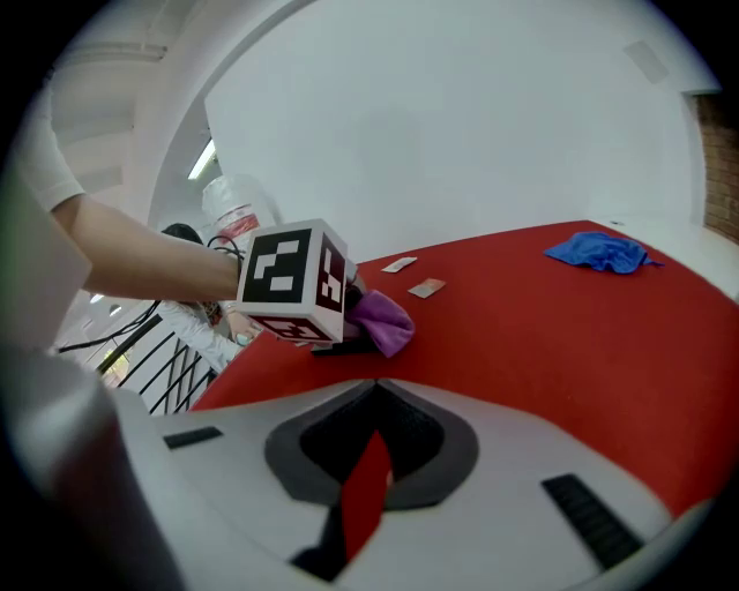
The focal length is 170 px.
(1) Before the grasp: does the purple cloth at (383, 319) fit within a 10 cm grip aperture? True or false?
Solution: True
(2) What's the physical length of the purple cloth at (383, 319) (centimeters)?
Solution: 9.0
